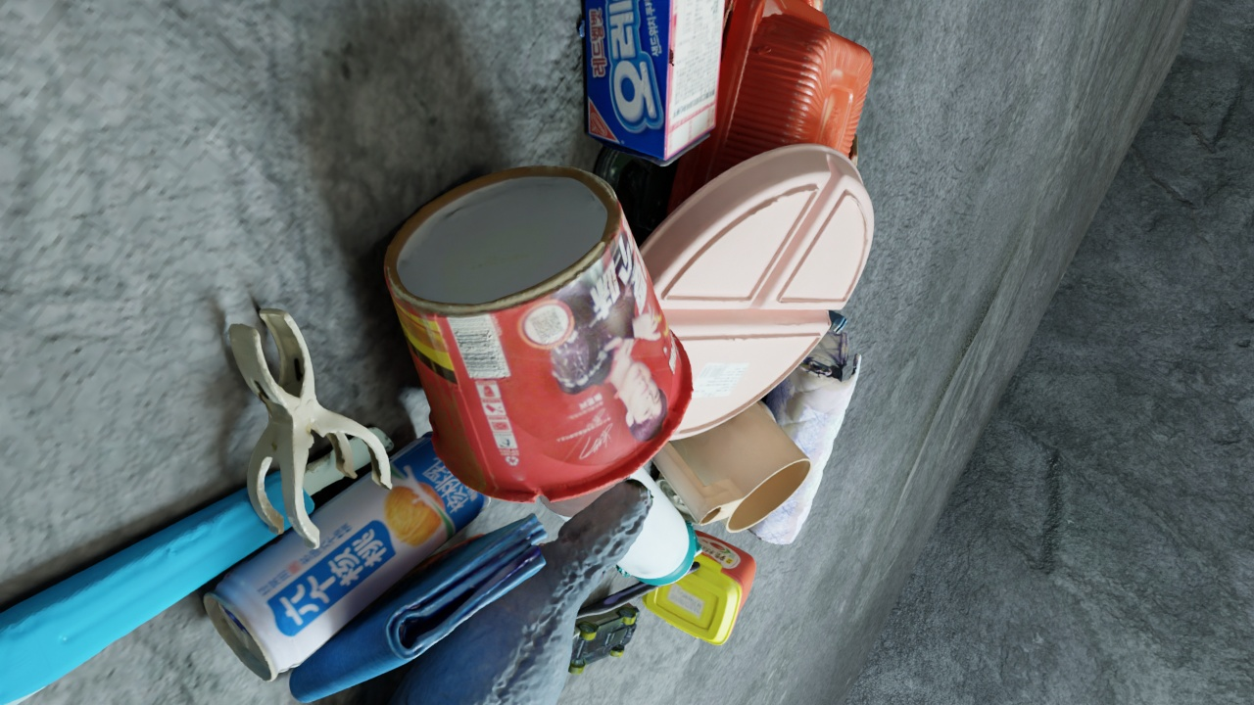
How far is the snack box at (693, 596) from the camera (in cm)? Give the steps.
Edges: (723, 540), (679, 629)
True size parallel to the image plane ≈ 9.4 cm
Size in pixels = √((723 - 679)² + (629 - 540)²) = 99 px
Focal length ≈ 900 px
Depth = focal length · true size / size in pixels = 900 · 9.4 / 99 = 85.5 cm
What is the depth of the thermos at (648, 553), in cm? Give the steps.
Edges: (543, 502), (699, 550)
True size parallel to the image plane ≈ 12.3 cm
Size in pixels = √((699 - 543)² + (550 - 502)²) = 163 px
Depth = focal length · true size / size in pixels = 900 · 12.3 / 163 = 67.9 cm
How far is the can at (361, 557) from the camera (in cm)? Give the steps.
Edges: (227, 646), (445, 466)
True size parallel to the image plane ≈ 13.8 cm
Size in pixels = √((445 - 227)² + (646 - 466)²) = 283 px
Depth = focal length · true size / size in pixels = 900 · 13.8 / 283 = 43.9 cm
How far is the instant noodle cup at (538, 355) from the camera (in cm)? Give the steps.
Edges: (495, 172), (587, 494)
True size parallel to the image plane ≈ 15.9 cm
Size in pixels = √((587 - 495)² + (494 - 172)²) = 335 px
Depth = focal length · true size / size in pixels = 900 · 15.9 / 335 = 42.7 cm
